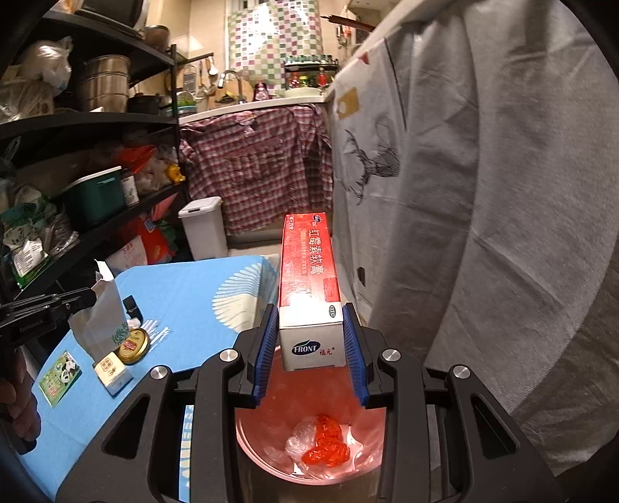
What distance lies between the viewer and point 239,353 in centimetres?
7.7

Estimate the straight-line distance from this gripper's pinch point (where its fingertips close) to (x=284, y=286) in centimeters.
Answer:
2.4

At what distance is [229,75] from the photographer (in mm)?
1235

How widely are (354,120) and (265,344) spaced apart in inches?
19.69

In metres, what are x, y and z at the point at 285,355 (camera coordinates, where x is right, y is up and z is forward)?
(-0.012, -0.053, 0.115)

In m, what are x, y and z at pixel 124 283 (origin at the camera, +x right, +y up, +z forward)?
(-0.518, -0.083, 0.516)

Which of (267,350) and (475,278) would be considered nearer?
(267,350)

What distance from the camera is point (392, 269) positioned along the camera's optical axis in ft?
1.117

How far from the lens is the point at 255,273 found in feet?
1.761

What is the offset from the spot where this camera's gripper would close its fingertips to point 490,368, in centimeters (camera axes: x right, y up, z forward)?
(18.5, -8.1, 4.1)

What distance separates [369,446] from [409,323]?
0.926 feet

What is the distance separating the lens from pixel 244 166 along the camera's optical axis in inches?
46.23

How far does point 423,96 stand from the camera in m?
0.229

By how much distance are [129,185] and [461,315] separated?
3.400 ft

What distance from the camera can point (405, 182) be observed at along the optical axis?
0.290 metres

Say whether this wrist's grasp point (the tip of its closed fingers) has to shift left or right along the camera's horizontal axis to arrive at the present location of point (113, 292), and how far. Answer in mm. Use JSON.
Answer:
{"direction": "left", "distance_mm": 217}

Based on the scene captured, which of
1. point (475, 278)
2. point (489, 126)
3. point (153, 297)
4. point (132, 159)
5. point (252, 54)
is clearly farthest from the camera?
point (252, 54)

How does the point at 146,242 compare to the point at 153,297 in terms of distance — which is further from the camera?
the point at 146,242

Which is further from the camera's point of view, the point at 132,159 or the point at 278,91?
the point at 278,91

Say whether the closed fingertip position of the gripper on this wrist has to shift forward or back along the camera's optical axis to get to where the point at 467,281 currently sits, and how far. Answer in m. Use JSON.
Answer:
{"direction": "forward", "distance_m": 0.106}

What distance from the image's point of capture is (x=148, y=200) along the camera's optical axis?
2.617 feet

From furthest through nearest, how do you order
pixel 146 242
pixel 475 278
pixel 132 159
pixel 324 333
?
pixel 146 242, pixel 132 159, pixel 475 278, pixel 324 333

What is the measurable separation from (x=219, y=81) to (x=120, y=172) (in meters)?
0.980

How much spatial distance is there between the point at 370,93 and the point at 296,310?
43.1 cm

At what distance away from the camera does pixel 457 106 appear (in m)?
0.195

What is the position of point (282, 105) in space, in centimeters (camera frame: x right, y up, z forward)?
(-14.0, 77.3, 106.8)

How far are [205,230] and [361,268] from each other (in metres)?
0.818
